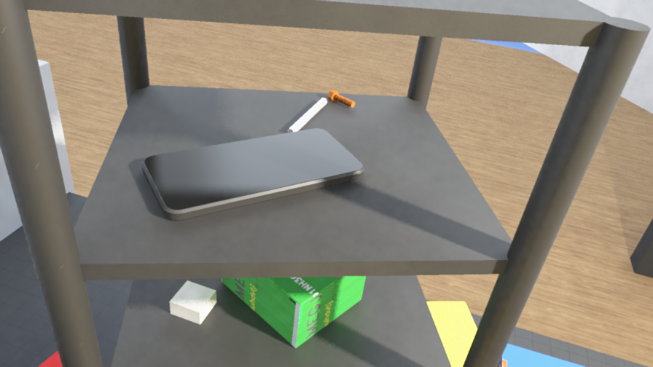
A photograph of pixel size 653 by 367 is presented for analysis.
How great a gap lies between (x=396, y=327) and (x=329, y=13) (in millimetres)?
317

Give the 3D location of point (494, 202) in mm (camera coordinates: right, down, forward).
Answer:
(777, 86, 2359)

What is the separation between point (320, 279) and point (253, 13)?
10.13 inches

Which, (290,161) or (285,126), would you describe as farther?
(285,126)

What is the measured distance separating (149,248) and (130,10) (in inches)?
5.47

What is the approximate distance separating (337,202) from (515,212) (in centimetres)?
213.1

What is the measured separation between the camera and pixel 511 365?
2.027 feet

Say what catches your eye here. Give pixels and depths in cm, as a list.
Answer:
- block (193,302): 43.5 cm
- phone (247,172): 35.4 cm
- bolt (339,98): 48.0 cm

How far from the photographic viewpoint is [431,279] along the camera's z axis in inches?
73.88

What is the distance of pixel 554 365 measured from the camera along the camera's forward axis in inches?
24.60

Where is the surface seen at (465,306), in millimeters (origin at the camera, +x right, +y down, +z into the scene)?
(180, 160, 663)

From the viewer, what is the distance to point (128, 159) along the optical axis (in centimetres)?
36.7

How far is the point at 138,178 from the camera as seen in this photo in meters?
0.35

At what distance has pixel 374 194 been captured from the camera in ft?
1.19

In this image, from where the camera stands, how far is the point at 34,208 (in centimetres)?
24.1

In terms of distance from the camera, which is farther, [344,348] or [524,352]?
[524,352]

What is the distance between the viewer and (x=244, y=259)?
293 millimetres

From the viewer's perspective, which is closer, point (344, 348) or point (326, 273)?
point (326, 273)
